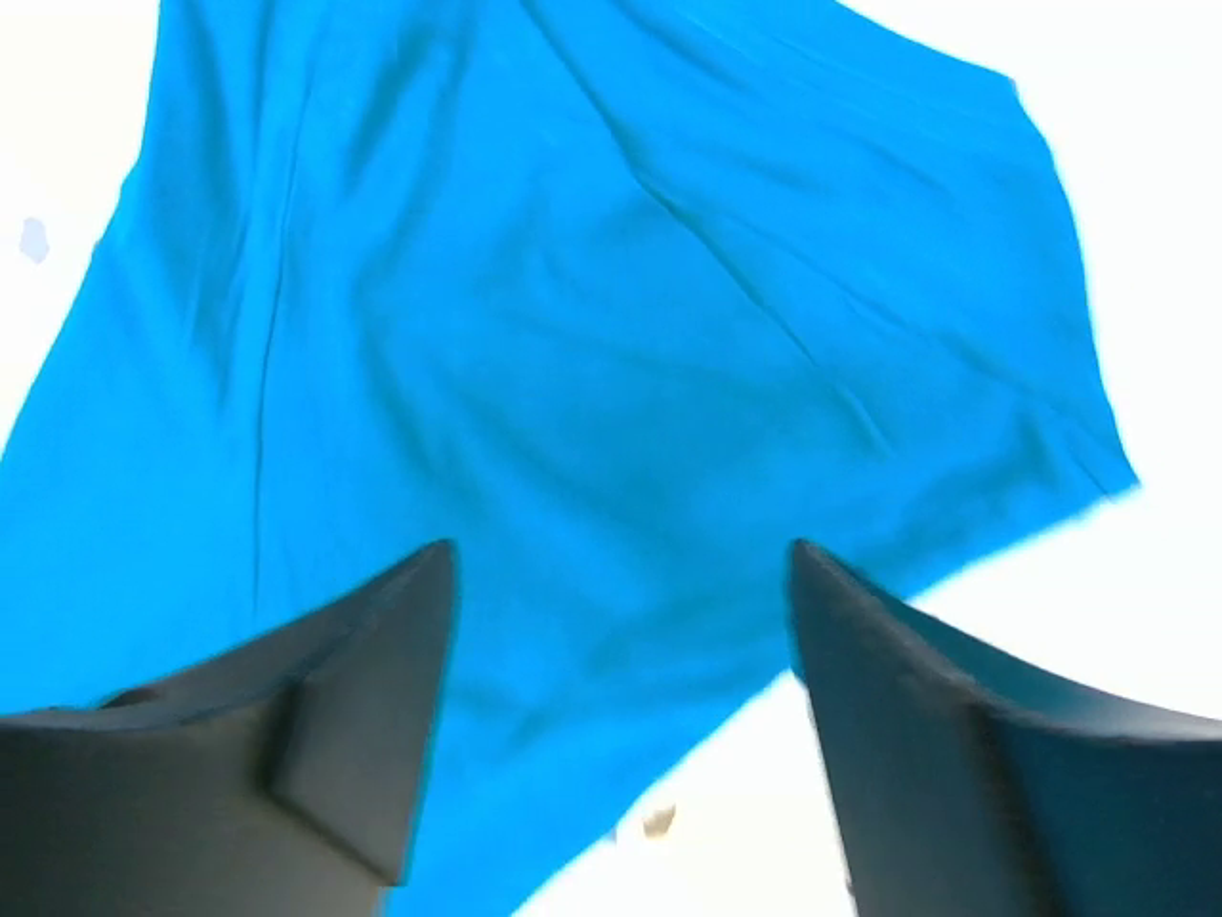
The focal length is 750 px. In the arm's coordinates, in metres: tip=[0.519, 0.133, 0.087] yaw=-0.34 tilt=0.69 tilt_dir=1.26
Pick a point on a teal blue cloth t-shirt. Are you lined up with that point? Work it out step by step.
Teal blue cloth t-shirt: pixel (621, 297)
Spot straight below the gripper: (628, 486)
Error right in the image: about -0.002 m
Error up in the image: about 0.054 m
Image right, in the arm's axes = (cos(yaw), sin(yaw)) = (cos(-0.34), sin(-0.34)) = (0.943, -0.333)
Image up, in the arm's axes = (-sin(yaw), cos(yaw)) = (0.333, 0.943)
Move = error right * image right + error up * image up = -0.002 * (0.943, -0.333) + 0.054 * (0.333, 0.943) = (0.016, 0.052) m
New position = tip + move = (0.519, 0.133) + (0.016, 0.052) = (0.535, 0.185) m
Length of the move = sqrt(0.016^2 + 0.052^2) = 0.054 m
Lined up (within 0.02 m)? 0.054 >= 0.02, so no
